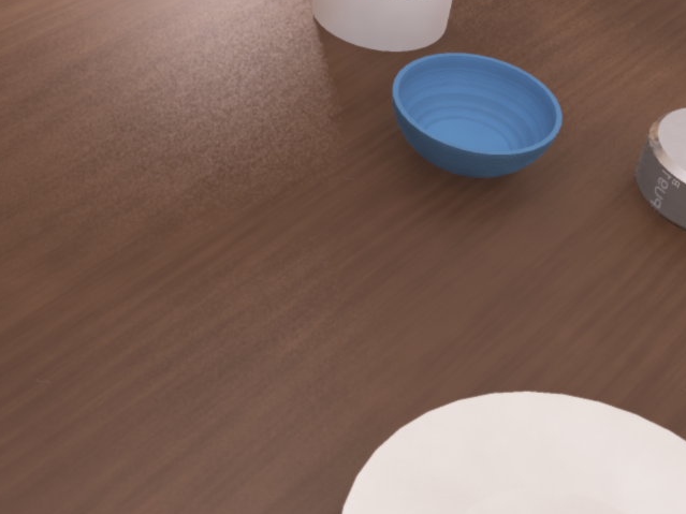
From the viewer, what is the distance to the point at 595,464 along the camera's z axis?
57.5cm

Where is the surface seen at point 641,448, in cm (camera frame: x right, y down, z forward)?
(13.1, 8.4, 57.8)

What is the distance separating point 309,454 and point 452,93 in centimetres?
27.8

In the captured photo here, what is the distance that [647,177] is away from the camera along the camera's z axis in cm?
72.9

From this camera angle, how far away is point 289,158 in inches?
28.47

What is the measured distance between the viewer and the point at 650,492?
22.37 inches

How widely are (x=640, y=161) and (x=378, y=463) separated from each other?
0.285 metres

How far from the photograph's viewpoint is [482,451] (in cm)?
57.0

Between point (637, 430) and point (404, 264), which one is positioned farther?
point (404, 264)

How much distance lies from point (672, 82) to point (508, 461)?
0.362m

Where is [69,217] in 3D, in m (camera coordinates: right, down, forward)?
(-0.136, -0.020, 0.662)

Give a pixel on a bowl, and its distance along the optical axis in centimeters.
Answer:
(475, 114), 76.8 centimeters

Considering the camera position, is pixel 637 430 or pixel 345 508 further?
pixel 637 430

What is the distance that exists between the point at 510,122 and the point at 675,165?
0.334 ft

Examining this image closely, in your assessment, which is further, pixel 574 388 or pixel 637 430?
pixel 574 388

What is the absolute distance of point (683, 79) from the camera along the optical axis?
842 mm

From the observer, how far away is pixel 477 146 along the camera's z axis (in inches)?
29.49

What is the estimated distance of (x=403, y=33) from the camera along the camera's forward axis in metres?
0.811
